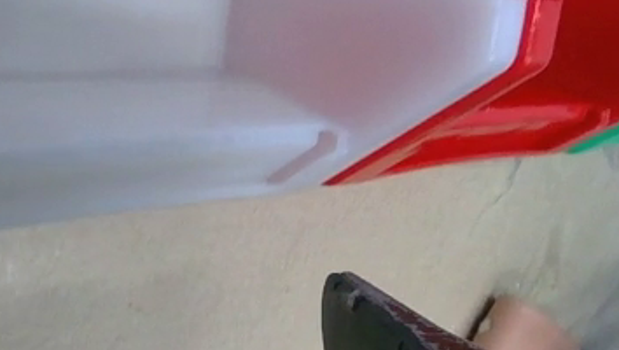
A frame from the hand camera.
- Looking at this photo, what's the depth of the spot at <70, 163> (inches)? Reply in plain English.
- About 5.2 in.
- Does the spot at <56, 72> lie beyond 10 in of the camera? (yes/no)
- no
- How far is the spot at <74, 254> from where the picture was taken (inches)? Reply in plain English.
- I'd estimate 7.4 in.
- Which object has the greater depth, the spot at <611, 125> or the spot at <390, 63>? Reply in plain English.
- That would be the spot at <611, 125>.
